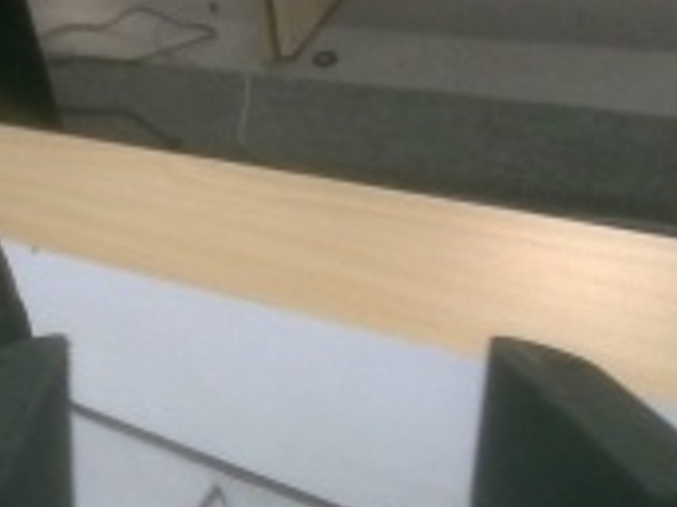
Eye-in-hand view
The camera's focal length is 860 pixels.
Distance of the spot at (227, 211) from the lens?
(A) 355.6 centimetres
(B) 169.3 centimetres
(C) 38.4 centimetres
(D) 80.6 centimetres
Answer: C
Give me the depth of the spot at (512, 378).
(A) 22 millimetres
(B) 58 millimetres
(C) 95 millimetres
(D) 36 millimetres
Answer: C
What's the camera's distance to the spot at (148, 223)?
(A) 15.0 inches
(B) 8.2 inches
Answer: A
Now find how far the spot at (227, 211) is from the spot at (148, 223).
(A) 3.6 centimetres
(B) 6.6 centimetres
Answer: A
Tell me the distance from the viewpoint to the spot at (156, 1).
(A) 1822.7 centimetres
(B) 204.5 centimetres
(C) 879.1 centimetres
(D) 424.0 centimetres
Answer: B
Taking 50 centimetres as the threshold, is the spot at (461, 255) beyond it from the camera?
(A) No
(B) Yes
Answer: A
